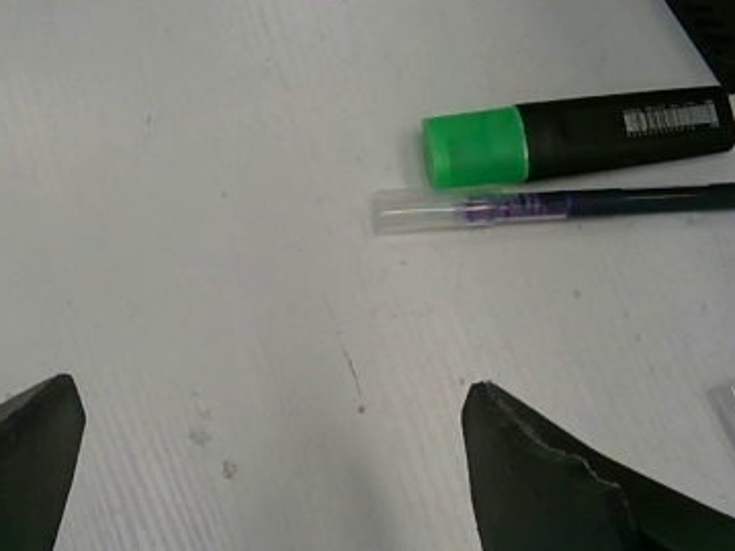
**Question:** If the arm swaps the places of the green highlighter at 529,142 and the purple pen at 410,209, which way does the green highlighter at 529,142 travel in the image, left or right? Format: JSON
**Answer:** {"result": "left"}

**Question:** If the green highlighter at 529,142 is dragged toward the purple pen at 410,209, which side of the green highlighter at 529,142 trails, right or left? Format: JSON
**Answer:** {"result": "right"}

